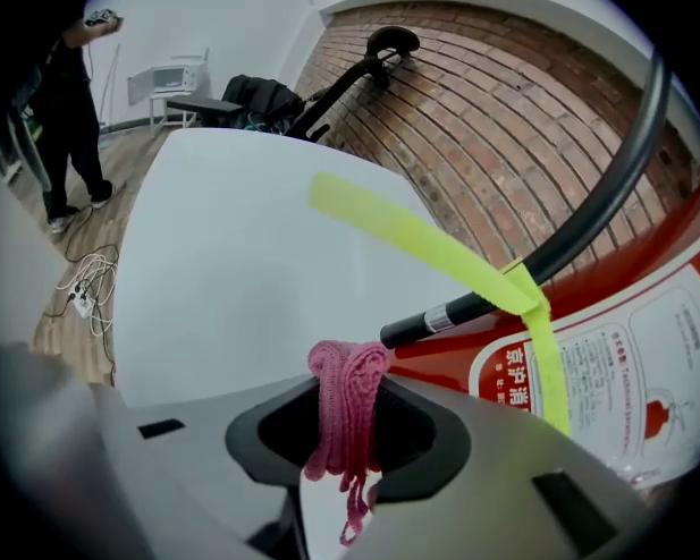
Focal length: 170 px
- closer to camera (point (498, 191) vs the cloth at (347, 401)): the cloth at (347, 401)
- point (496, 248) depth value: 342 mm
- point (374, 355) to the cloth at (347, 401) dist: 29 mm
- distance between point (229, 388) and point (466, 174): 602 mm
